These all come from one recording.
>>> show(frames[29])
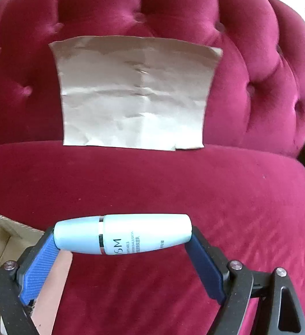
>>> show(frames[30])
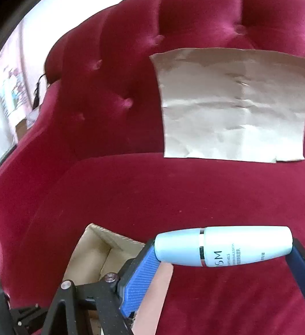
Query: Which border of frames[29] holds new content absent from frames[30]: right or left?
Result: right
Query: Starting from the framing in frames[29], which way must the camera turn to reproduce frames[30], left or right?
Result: left
